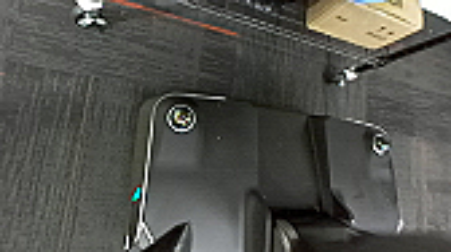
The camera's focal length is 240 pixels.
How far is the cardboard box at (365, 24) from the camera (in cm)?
61.6
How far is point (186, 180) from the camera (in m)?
0.45
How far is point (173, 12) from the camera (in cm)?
77.0
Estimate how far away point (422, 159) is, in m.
1.13
